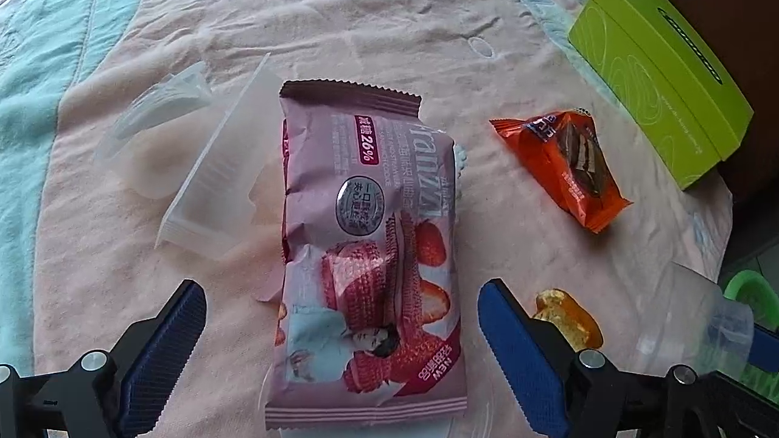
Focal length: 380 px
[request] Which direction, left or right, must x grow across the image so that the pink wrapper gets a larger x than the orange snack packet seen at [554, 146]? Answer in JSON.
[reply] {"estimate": "left"}
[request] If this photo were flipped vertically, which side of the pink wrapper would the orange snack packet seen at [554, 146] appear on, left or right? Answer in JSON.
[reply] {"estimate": "right"}
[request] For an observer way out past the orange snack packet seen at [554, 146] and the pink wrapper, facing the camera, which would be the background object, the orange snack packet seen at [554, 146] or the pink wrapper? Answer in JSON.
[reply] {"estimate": "the pink wrapper"}
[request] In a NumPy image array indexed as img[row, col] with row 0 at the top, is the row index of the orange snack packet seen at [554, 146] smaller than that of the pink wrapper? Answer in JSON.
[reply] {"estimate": "yes"}
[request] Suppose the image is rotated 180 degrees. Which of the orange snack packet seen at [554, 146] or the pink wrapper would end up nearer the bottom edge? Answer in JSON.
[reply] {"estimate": "the orange snack packet"}
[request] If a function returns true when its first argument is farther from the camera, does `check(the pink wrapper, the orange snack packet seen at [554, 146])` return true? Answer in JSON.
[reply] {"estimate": "no"}
